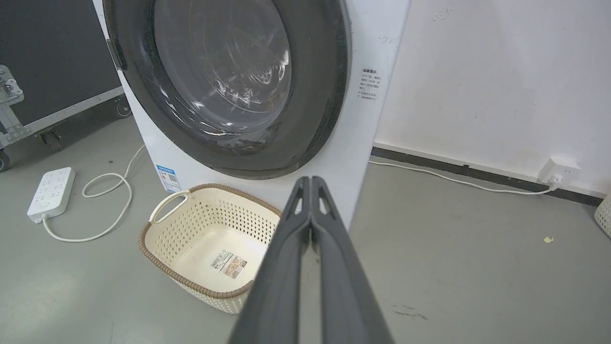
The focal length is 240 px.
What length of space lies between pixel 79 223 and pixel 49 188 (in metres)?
0.23

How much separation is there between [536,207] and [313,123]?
97.4cm

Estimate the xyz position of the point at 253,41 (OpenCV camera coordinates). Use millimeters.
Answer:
(-92, -231, 417)

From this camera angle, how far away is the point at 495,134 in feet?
2.69

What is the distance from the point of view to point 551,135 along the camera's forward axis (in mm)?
770

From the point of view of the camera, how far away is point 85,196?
782 mm

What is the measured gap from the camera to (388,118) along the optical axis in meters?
0.92

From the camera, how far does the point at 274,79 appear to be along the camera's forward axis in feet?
1.45

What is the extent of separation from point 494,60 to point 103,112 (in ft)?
5.83

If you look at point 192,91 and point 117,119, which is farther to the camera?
point 117,119

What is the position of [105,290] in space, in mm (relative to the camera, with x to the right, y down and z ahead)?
(-482, 292, 545)

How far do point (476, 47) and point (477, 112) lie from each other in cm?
21.8

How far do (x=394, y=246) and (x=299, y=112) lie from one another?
514mm

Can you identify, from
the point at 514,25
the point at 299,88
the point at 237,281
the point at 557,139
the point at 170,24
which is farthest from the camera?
the point at 557,139

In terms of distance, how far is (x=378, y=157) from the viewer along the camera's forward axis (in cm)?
102.4

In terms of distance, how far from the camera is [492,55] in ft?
2.30

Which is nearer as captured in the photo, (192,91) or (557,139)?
(192,91)

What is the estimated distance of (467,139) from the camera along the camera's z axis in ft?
2.82

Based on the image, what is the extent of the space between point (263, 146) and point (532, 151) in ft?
3.22

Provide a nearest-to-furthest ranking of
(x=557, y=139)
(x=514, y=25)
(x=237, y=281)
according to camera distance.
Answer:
(x=237, y=281) → (x=514, y=25) → (x=557, y=139)

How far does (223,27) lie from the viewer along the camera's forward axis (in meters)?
0.42

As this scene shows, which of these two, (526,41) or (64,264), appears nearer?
(64,264)

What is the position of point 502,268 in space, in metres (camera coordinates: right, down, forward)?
(0.560, 0.278, 0.635)
